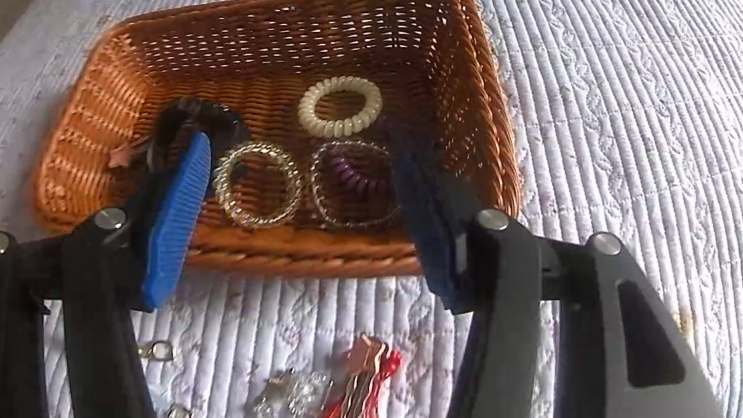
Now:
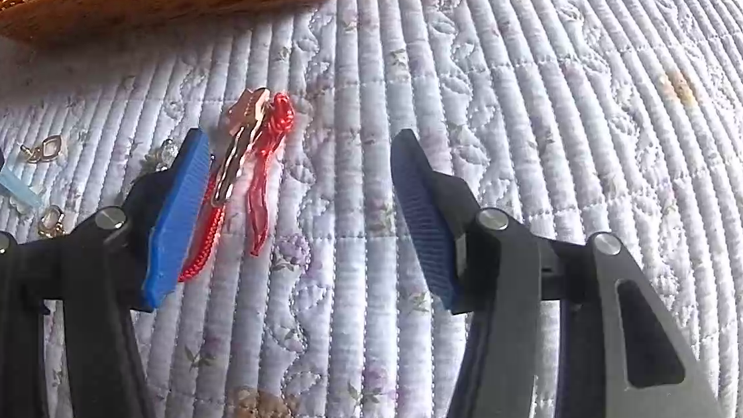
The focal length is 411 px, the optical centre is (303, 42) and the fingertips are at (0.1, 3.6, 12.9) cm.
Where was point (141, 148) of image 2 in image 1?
[262, 369]
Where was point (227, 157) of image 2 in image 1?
[348, 394]
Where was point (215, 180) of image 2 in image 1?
[340, 409]
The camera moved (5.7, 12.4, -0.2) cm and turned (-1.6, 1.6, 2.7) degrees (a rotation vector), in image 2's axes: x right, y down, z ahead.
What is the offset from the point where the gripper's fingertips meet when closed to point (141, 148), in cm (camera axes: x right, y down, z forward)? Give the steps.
Match in image 1: (262, 369)
Lens distortion: too large to triangulate
Depth by eye ≈ 17.6 cm
Right of the camera ≈ -7.6 cm
Down from the camera ≈ 4.9 cm
Offset = (right, down, depth) - fingertips = (-7.6, 4.9, 17.6) - (0.1, 3.6, 12.9) = (-7.7, 1.3, 4.7) cm
Between the fingers? no
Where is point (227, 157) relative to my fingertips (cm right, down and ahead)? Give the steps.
Match in image 1: (348, 394)
Lens distortion: too large to triangulate
Depth by eye ≈ 15.4 cm
Right of the camera ≈ -3.0 cm
Down from the camera ≈ 4.5 cm
Offset = (right, down, depth) - fingertips = (-3.0, 4.5, 15.4) - (0.1, 3.6, 12.9) = (-3.1, 0.9, 2.5) cm
Between the fingers? no
